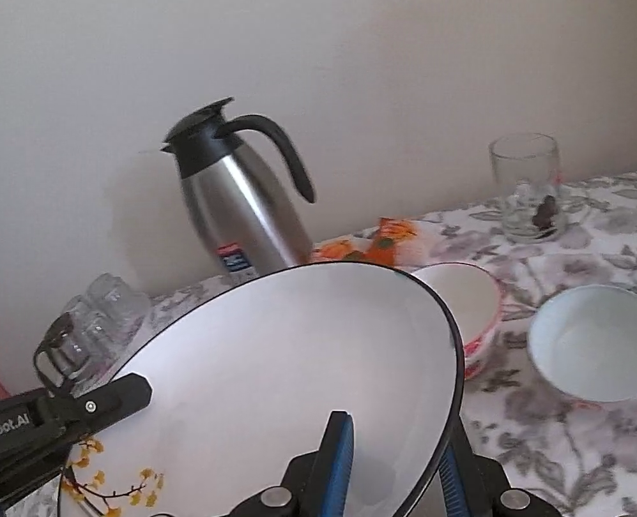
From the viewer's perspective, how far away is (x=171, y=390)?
0.190m

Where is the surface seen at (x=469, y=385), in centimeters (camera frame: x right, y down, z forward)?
(12.7, 10.7, 30.3)

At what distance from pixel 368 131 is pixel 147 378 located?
456 millimetres

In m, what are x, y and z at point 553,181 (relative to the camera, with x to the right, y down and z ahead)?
(0.251, -0.094, 0.372)

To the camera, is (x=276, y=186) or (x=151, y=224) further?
(x=151, y=224)

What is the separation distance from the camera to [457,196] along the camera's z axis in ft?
1.864

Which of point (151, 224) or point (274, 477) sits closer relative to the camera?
point (274, 477)

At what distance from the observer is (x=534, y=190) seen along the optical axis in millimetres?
372

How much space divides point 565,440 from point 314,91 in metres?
0.513

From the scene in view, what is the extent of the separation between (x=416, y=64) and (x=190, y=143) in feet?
1.008

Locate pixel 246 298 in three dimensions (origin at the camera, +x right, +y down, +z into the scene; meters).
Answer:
(-0.040, 0.021, 0.214)

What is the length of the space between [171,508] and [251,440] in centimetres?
4.9

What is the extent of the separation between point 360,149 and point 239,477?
49.2 centimetres

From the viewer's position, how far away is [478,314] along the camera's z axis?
1.047 ft

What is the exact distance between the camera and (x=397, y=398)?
0.427ft

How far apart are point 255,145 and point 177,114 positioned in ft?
0.471

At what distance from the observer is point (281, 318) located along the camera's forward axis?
197 millimetres

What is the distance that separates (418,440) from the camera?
0.340 feet

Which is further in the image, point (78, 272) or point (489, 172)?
point (78, 272)

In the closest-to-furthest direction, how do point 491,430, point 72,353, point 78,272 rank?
point 491,430 → point 72,353 → point 78,272

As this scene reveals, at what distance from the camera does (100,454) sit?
0.151m

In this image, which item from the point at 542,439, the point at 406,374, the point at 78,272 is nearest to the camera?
the point at 406,374

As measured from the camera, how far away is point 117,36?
19.75 inches
